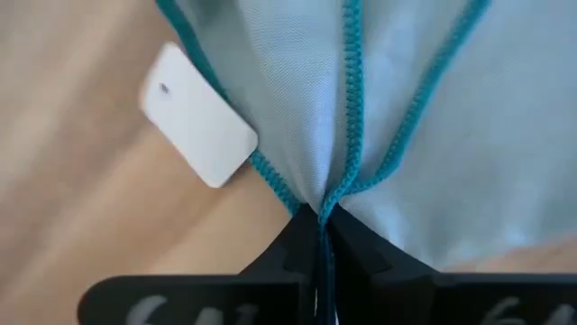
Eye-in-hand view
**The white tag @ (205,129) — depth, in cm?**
Roughly 11.6 centimetres.

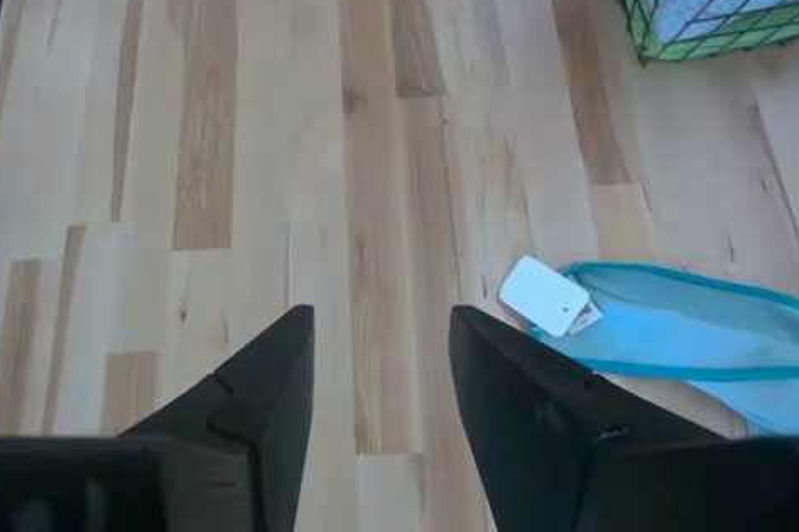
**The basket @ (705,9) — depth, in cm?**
Roughly 34.2 centimetres.

